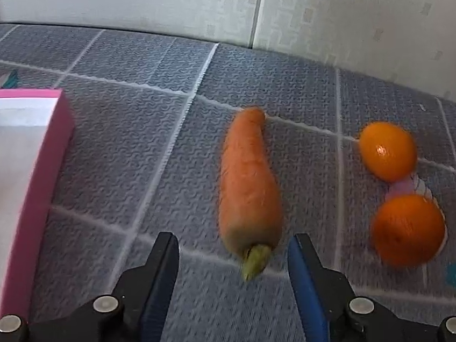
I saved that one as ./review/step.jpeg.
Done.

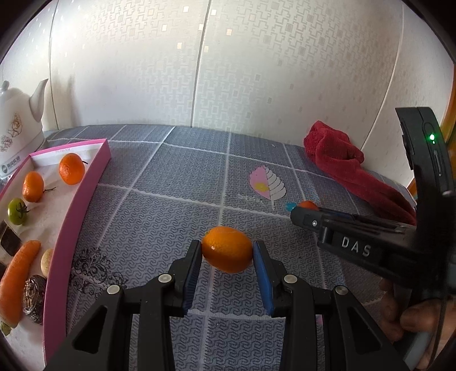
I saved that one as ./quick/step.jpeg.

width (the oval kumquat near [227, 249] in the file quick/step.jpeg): 3.7 centimeters
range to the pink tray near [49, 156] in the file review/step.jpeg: 15.5 centimeters
